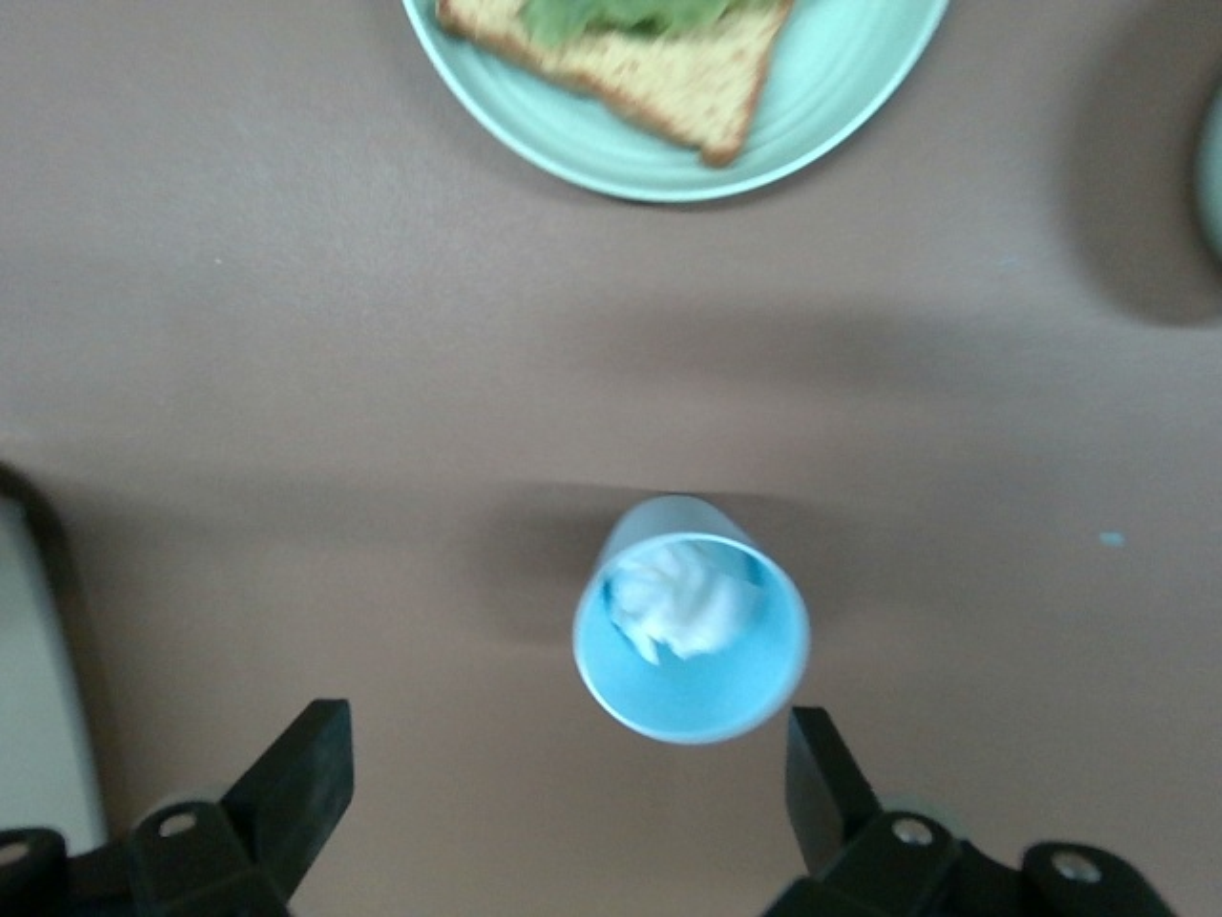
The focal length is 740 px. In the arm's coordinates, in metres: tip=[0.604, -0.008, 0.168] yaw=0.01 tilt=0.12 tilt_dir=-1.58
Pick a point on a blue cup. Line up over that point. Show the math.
Blue cup: at (715, 696)
Going straight down, the gripper lands at: (594, 533)
Error right in the picture ≈ 0.046 m
Error up in the picture ≈ -0.045 m
Picture right, in the arm's axes = (cos(yaw), sin(yaw)) = (cos(0.01), sin(0.01)) = (1.000, 0.010)
Picture up, in the arm's axes = (-sin(yaw), cos(yaw)) = (-0.010, 1.000)
Move = error right × picture right + error up × picture up = 0.046 × (1.000, 0.010) + (-0.045) × (-0.010, 1.000) = (0.046, -0.045) m
New position = tip + move = (0.604, -0.008) + (0.046, -0.045) = (0.650, -0.053) m
Distance to move = √(0.046² + (-0.045)²) = 0.064 m
Lined up to begin with (within 0.02 m)? 0.064 ≥ 0.02, so no
